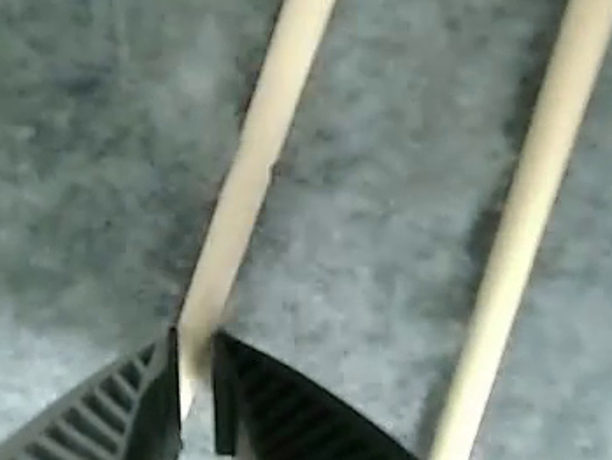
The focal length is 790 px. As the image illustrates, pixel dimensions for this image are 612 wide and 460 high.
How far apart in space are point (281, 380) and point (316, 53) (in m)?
0.053

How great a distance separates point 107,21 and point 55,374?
68mm

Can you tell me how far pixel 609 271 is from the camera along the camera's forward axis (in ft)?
0.473

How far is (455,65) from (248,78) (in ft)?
0.112

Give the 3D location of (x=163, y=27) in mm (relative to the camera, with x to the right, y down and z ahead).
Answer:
(-23, -33, 127)

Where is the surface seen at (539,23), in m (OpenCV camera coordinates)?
(0.037, -0.033, 0.129)

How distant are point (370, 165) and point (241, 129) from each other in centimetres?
2.3

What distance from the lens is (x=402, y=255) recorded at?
143 millimetres

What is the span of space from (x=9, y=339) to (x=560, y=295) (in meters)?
0.102

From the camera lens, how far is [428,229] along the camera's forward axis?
14.1 cm

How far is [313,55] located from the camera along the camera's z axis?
128 mm

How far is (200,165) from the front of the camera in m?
0.136

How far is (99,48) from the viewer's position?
0.418ft

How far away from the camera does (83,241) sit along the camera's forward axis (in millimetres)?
140

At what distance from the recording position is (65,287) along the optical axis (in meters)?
0.143

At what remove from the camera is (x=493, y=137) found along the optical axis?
136 mm

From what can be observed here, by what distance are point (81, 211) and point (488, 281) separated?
7.4 cm

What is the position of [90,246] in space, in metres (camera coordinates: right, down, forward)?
(-0.039, 0.003, 0.140)
